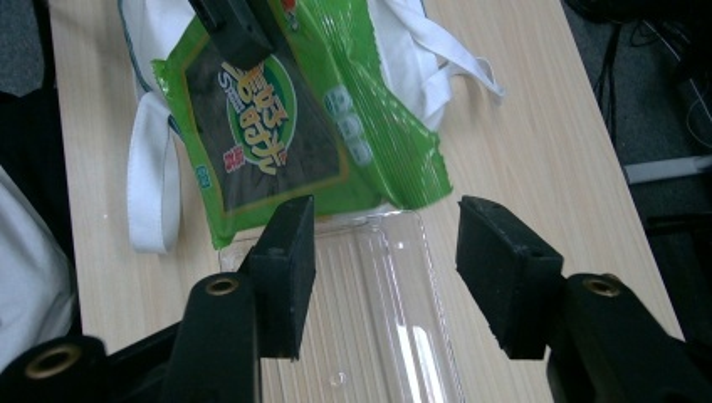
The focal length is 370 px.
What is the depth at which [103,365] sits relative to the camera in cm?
5.6

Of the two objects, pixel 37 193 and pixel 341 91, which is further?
pixel 37 193

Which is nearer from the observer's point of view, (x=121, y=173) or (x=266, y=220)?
(x=266, y=220)

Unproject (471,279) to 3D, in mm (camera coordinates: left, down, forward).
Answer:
(-29, 20, 93)

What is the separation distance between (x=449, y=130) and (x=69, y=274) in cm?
40.3

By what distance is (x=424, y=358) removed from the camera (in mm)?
346

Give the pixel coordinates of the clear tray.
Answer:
[378,334]

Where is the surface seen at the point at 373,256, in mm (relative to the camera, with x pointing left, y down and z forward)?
(-18, 53, 356)

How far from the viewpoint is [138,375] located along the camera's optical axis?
0.063 meters

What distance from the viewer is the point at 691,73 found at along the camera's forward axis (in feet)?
4.577

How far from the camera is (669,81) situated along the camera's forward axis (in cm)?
139.3

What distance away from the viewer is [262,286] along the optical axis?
7.2 centimetres

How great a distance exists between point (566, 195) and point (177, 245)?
0.422 m

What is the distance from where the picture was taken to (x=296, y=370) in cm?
31.6

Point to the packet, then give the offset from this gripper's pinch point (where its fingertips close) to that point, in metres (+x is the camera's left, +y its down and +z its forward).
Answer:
(277,126), offset (0.042, -0.038, 0.044)

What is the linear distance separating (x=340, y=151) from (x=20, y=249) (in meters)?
0.336

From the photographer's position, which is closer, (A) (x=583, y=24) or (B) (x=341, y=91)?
(B) (x=341, y=91)

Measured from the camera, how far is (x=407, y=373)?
1.112ft

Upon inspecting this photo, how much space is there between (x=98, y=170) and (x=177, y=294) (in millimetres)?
127
